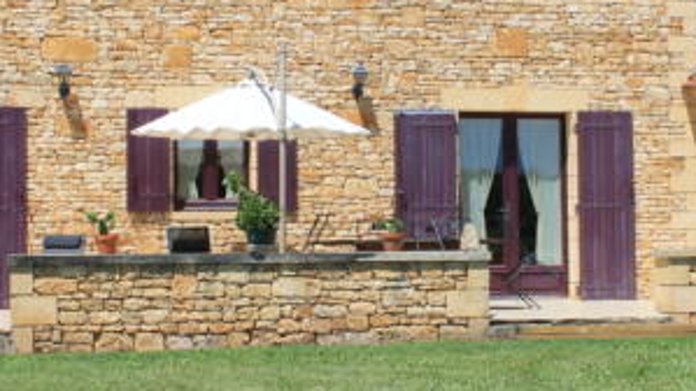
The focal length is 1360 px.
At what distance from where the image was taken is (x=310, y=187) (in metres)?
15.4

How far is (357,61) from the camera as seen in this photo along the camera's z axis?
15544mm

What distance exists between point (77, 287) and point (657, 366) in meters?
5.04

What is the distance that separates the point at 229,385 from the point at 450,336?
3154 millimetres

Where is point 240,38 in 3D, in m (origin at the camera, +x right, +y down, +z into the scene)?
(-1.21, -1.78, 15.41)

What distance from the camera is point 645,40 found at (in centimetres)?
1596

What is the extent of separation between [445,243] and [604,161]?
7.35 feet

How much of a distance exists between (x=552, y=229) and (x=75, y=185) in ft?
18.1

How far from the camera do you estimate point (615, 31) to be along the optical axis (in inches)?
627

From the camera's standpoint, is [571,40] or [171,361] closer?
[171,361]

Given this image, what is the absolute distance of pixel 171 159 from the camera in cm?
1515

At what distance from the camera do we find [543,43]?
51.8ft

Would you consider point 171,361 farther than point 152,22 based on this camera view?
No

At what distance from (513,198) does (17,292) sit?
6.30 m

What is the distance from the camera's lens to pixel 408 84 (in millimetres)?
15579

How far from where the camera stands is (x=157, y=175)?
15100mm

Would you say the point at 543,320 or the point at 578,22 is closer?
the point at 543,320

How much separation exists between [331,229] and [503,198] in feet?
6.96

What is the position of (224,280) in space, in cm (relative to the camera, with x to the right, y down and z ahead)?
(-109, 75, 1215)

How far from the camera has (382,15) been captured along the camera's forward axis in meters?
15.6

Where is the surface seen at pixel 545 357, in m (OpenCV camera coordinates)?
(1.62, 1.33, 11.14)
